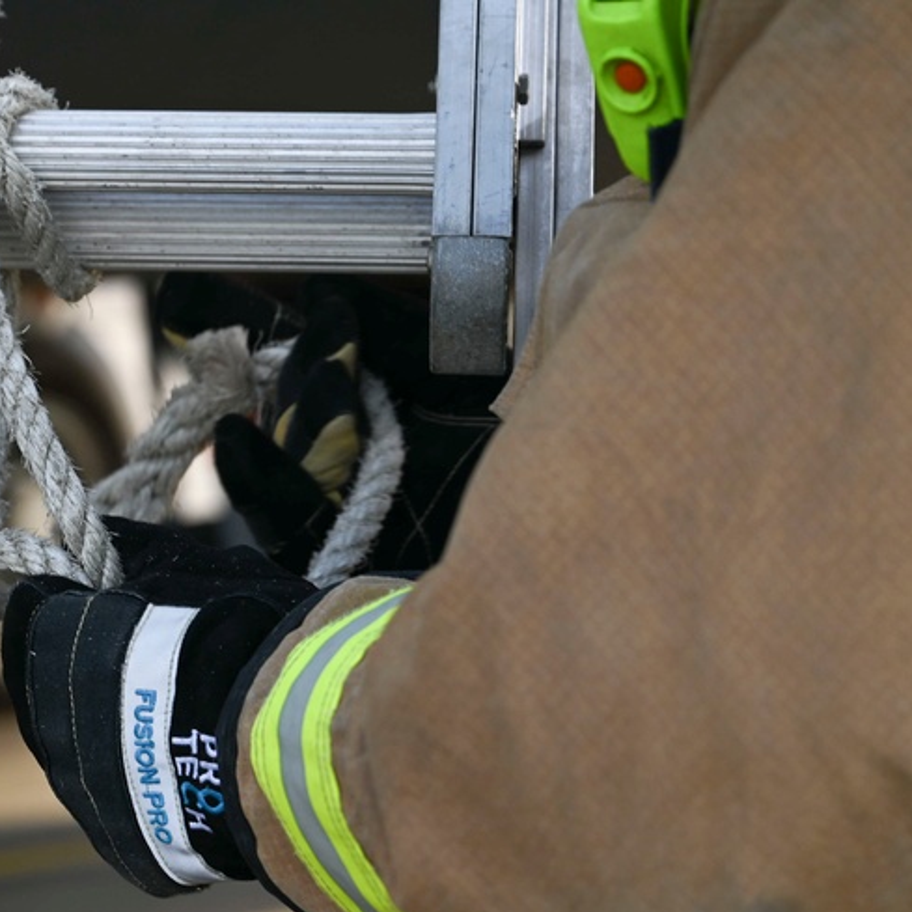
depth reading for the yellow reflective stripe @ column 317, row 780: 39 inches
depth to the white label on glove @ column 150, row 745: 42 inches
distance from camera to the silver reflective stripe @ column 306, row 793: 39 inches
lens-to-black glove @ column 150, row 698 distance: 42 inches
